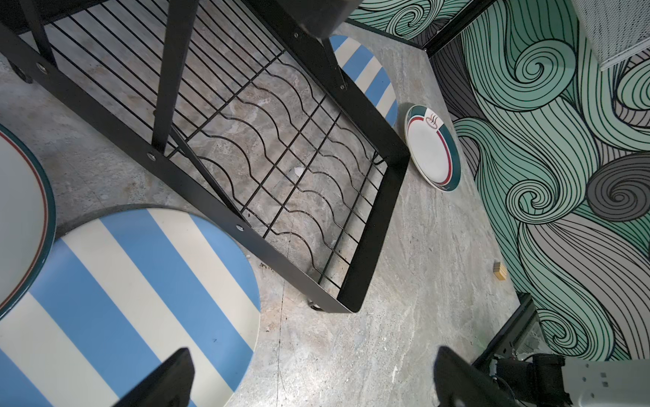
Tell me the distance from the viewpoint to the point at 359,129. approximately 43 centimetres
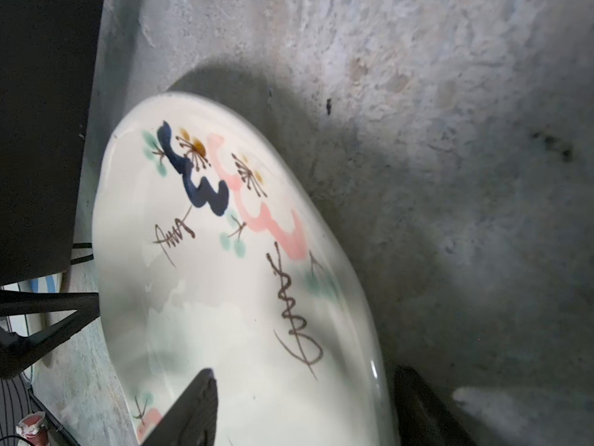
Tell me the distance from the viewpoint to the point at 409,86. approximately 8 centimetres
